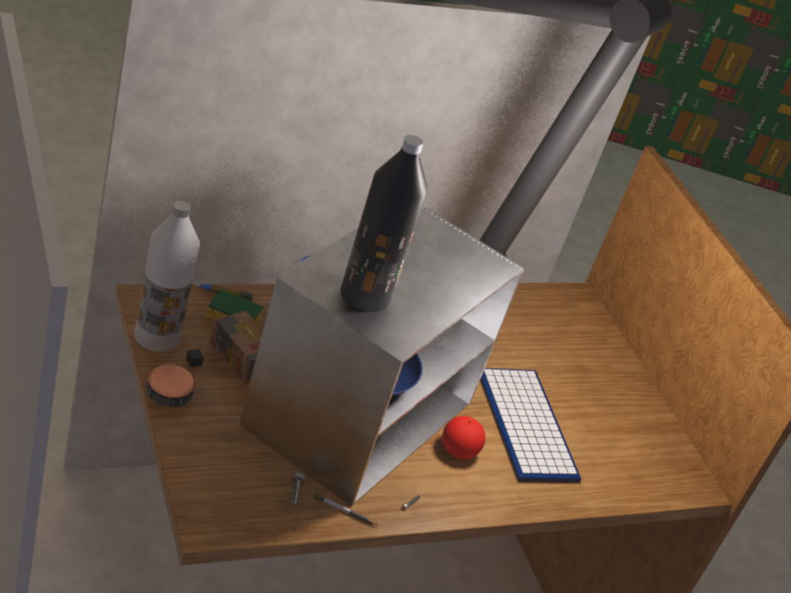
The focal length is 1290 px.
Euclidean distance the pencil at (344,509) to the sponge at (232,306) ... 0.5m
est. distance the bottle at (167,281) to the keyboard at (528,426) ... 0.8m
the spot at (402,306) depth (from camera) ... 2.2m
